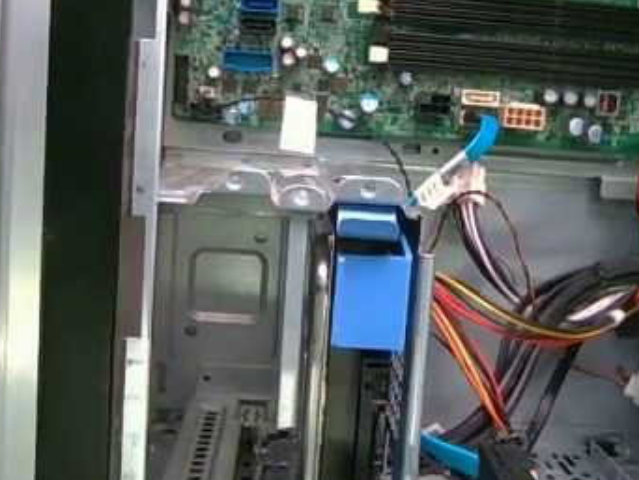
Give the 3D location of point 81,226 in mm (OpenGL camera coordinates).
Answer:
(-59, 3, -184)

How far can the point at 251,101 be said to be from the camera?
335 millimetres

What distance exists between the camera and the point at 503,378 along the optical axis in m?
0.311

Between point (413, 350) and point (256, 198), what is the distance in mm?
160

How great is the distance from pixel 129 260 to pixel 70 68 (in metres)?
0.050

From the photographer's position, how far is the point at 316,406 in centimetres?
21.7

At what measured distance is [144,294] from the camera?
0.193 meters

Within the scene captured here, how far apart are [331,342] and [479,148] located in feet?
0.414

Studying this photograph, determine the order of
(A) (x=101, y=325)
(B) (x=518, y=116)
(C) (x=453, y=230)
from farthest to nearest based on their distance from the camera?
(C) (x=453, y=230) → (B) (x=518, y=116) → (A) (x=101, y=325)

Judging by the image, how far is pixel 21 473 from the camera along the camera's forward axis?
1.246 feet

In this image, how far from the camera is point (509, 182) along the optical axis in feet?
1.178

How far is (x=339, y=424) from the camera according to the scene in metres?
0.218

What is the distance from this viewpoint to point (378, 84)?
33.7 cm

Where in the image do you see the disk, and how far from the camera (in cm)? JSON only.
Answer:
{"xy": [354, 452], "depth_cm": 21.9}

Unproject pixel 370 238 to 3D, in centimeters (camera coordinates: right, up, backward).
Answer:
(1.4, 0.1, -20.1)

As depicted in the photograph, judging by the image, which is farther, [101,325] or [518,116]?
[518,116]

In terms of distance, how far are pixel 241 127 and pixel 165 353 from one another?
0.118 m

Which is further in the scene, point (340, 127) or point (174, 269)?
point (174, 269)
